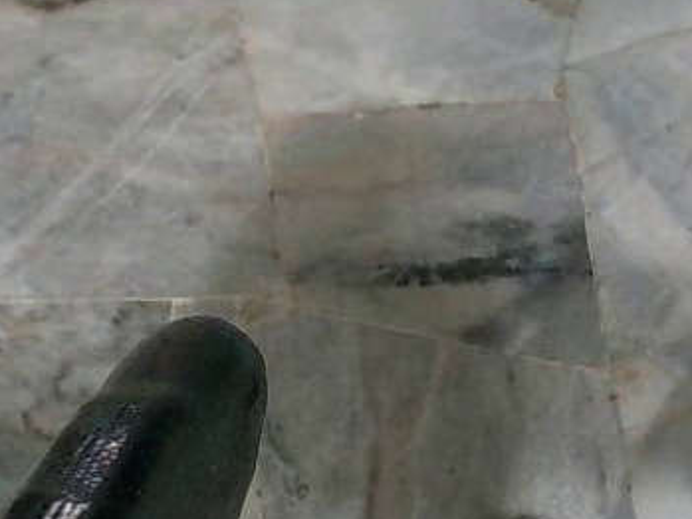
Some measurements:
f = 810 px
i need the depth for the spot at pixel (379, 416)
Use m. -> 0.687 metres
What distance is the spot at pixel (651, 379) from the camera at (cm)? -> 64.3 centimetres
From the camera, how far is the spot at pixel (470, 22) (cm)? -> 74.8 centimetres
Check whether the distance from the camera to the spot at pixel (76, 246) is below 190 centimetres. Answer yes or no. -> yes
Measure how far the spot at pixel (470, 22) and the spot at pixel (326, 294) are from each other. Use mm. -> 283 millimetres
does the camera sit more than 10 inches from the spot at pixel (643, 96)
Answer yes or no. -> yes
